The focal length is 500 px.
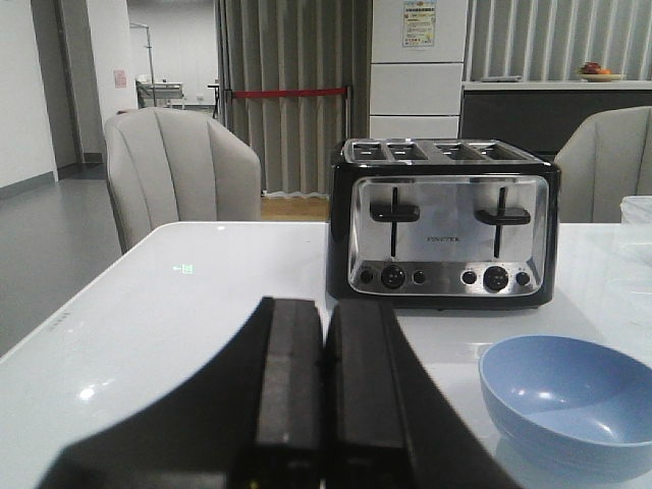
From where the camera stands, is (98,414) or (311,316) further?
(98,414)

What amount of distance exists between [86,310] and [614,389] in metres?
0.561

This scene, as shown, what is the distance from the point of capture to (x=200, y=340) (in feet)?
1.750

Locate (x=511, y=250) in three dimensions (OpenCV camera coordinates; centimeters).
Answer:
(20.7, 3.1, 56.0)

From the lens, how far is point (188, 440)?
0.065 metres

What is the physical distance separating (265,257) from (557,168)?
1.412 feet

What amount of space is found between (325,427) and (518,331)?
20.60 inches

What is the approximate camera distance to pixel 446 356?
1.647 ft

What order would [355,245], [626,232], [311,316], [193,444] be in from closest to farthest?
[193,444], [311,316], [355,245], [626,232]

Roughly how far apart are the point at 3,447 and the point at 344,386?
41.6 cm

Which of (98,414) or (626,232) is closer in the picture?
(98,414)

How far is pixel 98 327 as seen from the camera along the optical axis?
566mm

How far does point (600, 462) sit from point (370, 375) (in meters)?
0.301

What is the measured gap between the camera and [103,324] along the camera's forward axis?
57.2cm

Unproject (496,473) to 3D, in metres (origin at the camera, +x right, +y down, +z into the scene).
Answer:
(0.023, 0.033, 0.067)

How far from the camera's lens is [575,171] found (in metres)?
1.642

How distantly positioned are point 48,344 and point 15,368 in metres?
0.045

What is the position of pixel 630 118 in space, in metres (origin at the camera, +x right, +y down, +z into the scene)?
(0.978, -0.333, 1.625)

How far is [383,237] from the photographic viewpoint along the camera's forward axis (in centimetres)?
56.3

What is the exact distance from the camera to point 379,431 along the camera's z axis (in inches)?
2.89

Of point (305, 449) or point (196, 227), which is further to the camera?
point (196, 227)

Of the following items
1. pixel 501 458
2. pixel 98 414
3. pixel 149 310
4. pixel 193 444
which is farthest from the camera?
pixel 149 310

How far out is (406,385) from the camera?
0.084 meters
